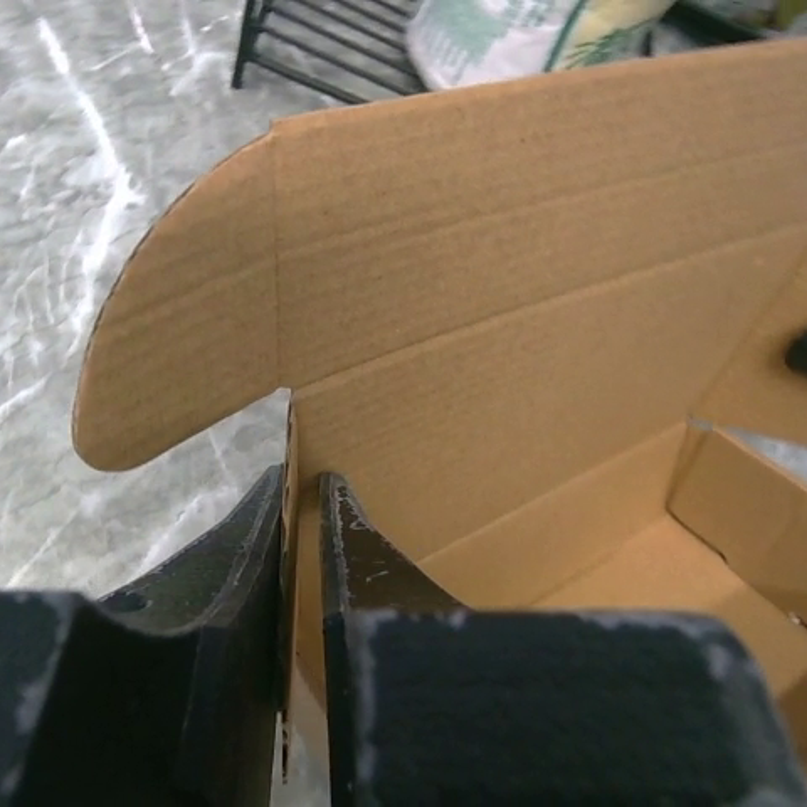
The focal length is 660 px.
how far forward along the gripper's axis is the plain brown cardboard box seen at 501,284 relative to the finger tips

1.2 inches

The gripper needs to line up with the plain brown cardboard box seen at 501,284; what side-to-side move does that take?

right by 1.6 inches

